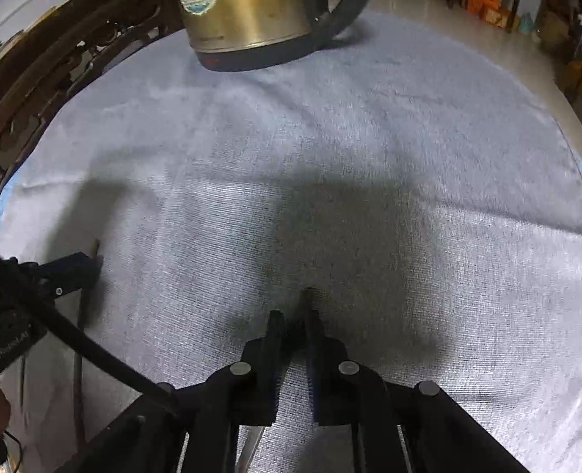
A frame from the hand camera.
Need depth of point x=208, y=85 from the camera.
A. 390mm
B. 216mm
B
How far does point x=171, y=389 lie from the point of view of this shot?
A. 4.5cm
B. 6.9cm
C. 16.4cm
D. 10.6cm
B
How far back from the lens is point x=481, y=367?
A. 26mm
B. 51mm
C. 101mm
C
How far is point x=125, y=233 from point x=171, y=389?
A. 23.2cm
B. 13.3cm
B
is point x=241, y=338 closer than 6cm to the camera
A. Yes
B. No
B
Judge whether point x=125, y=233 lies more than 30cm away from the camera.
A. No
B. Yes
A
